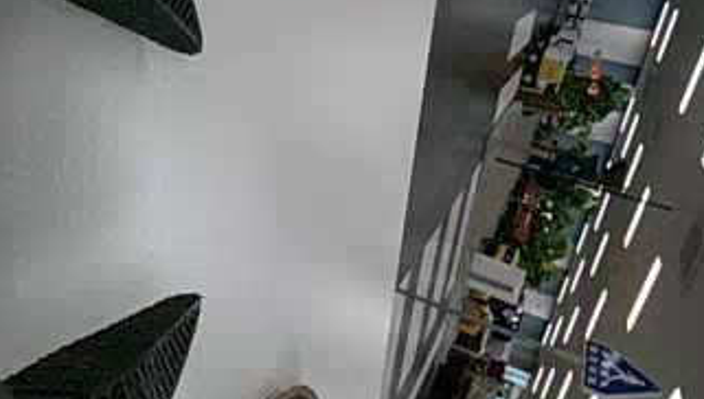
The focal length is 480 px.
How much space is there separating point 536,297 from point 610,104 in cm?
489.4

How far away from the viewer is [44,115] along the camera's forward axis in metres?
0.154

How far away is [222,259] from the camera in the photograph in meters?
0.267

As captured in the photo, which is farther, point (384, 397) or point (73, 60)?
point (384, 397)

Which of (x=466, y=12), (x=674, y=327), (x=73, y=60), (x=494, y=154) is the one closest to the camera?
(x=73, y=60)

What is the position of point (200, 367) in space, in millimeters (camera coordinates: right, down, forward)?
(-84, 94, 280)

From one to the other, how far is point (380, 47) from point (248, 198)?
0.557 feet

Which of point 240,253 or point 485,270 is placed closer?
point 240,253

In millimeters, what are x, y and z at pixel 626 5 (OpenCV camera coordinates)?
(6110, -4329, 9849)

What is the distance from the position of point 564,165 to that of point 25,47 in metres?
10.310

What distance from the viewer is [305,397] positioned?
39.3 cm

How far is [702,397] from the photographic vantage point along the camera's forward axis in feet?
12.421

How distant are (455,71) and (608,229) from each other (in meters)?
7.486

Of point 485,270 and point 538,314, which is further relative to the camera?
point 538,314

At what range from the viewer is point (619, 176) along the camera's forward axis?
29.276ft

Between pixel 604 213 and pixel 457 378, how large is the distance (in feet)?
15.907

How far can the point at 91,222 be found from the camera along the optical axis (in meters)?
0.183

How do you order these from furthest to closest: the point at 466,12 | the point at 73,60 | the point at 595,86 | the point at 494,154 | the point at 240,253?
the point at 595,86, the point at 494,154, the point at 466,12, the point at 240,253, the point at 73,60

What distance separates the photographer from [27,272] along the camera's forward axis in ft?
0.548

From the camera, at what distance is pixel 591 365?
10.970ft

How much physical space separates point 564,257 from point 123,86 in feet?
38.003

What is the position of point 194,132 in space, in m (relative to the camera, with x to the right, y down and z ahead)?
(-0.069, -0.030, 0.215)

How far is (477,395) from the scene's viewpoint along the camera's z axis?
831.0 centimetres
